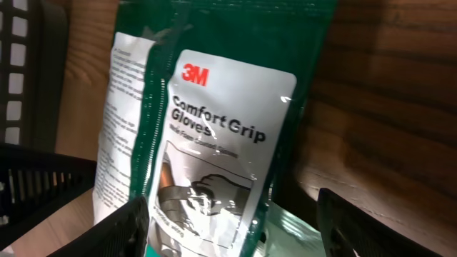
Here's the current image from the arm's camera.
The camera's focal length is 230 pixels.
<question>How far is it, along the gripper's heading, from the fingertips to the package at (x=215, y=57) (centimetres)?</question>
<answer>3.1 cm</answer>
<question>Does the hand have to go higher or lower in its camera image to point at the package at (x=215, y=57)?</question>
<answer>Up</answer>
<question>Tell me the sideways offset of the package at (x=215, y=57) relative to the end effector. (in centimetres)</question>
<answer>Left: 0.5 cm</answer>
